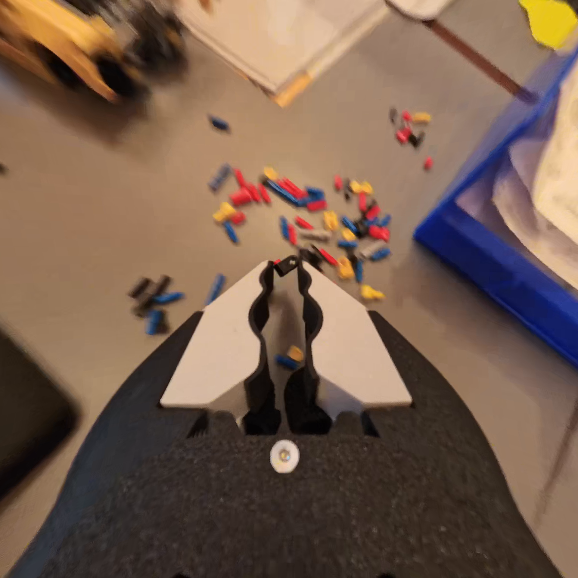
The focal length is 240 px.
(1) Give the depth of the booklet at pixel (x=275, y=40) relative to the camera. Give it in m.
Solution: 0.227m
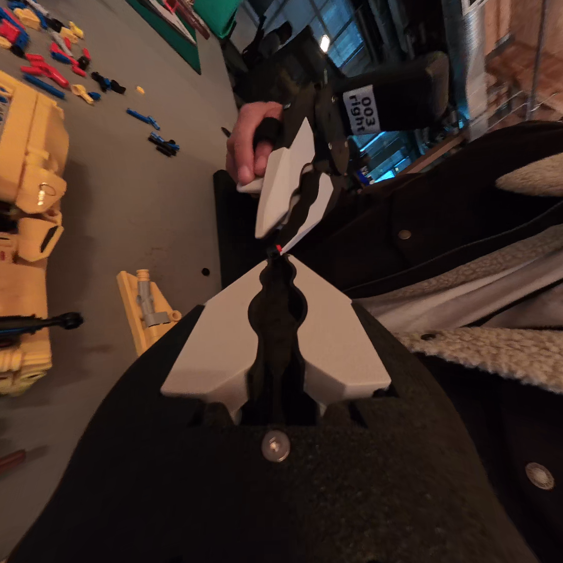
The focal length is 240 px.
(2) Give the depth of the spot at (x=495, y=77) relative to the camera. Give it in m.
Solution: 3.535m
